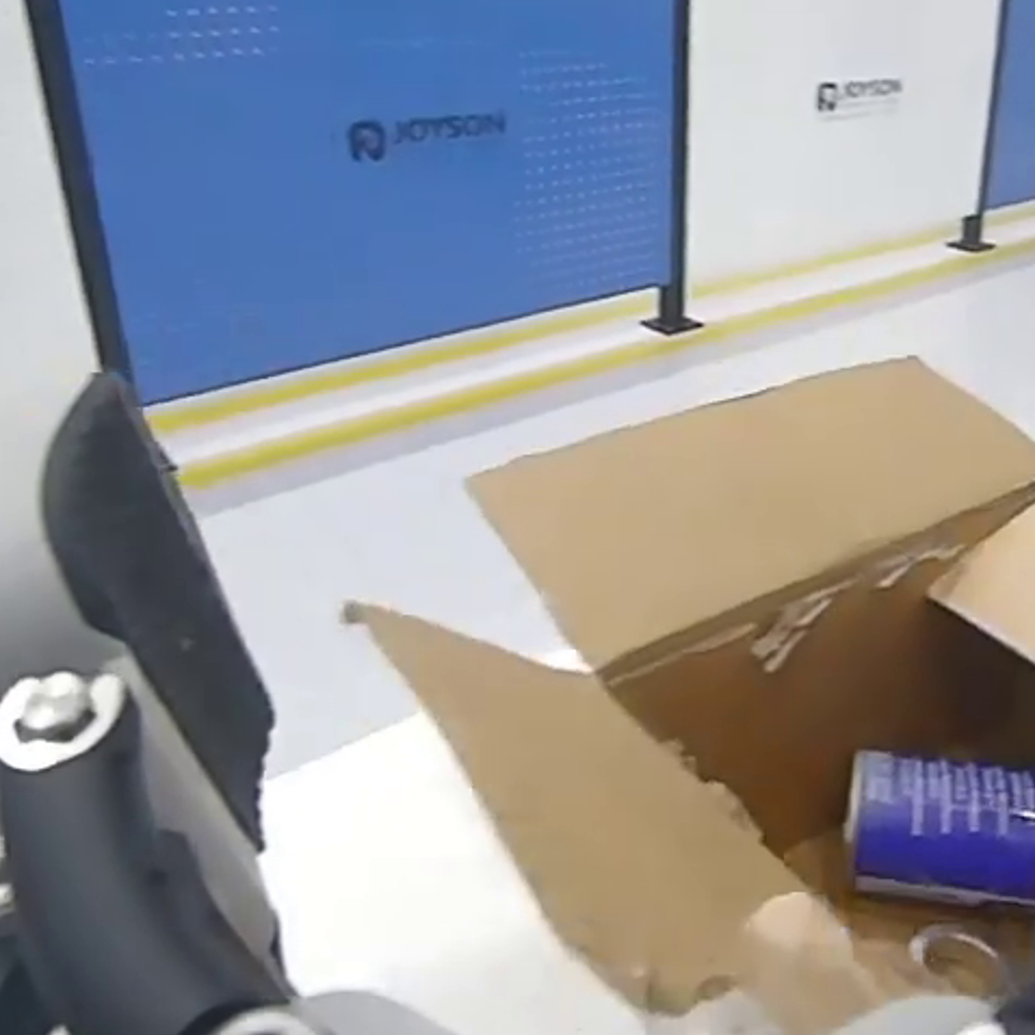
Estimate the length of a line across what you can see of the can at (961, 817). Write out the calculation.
Physical size ≈ 6.5 cm
Opposite edges: (952, 908), (967, 764)
Size in the image = √((967 - 952)² + (908 - 764)²) = 145 px
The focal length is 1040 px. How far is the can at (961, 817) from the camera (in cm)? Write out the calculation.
Depth = focal length · physical size / size in the image = 1040 · 6.5 / 145 = 46.6 cm
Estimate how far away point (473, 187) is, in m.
2.445
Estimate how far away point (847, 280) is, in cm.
330.7
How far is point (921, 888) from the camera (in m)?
0.475
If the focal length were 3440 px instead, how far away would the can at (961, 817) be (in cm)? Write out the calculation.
Depth = focal length · physical size / size in the image = 3440 · 6.5 / 145 = 154.2 cm
